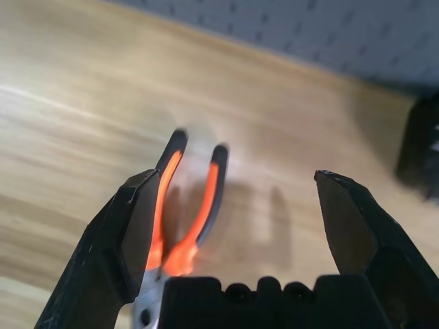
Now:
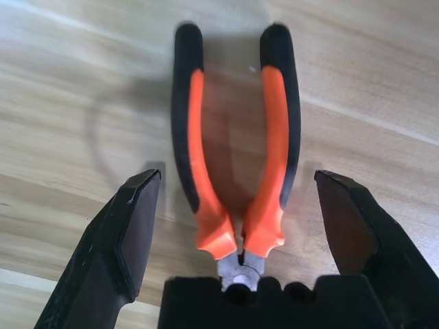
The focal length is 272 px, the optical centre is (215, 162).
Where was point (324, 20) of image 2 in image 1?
[224, 116]
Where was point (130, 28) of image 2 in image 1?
[119, 118]
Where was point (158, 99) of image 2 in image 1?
[130, 155]
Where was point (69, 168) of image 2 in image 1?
[68, 197]
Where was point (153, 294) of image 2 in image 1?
hidden
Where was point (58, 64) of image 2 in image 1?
[75, 135]
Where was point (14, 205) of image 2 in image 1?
[24, 222]
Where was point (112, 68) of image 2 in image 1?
[106, 138]
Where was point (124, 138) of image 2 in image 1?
[106, 178]
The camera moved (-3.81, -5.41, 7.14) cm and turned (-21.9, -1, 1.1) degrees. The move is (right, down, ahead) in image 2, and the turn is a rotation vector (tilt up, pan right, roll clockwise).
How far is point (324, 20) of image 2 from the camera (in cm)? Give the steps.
Match in image 1: (224, 116)
Lens distortion: small
Corrected for the turn = (224, 116) rotated by (21.9, 1, -1.1) degrees = (228, -5)
Disparity in x = 228 - 324 = -96 px
Pixels from centre = 228 - 215 = 13 px
Depth = (focal length * move right - pixels from centre * move ahead) / disparity = (272 * (-3.81) - 13 * 7.14) / (-96) = (-1036.32 - 92.82) / (-96) = -1129.14 / (-96) = 11.8 cm
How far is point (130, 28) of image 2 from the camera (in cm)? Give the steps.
Match in image 1: (119, 118)
Lens distortion: small
Corrected for the turn = (119, 118) rotated by (21.9, 1, -1.1) degrees = (108, 1)
Disparity in y = 1 - 28 = -27 px
Pixels from centre = 1 - 162 = -161 px
Depth = (focal length * move down - pixels from centre * move ahead) / disparity = (272 * (-5.41) - (-161) * 7.14) / (-27) = (-1471.52 - (-1149.54)) / (-27) = -321.98 / (-27) = 11.9 cm
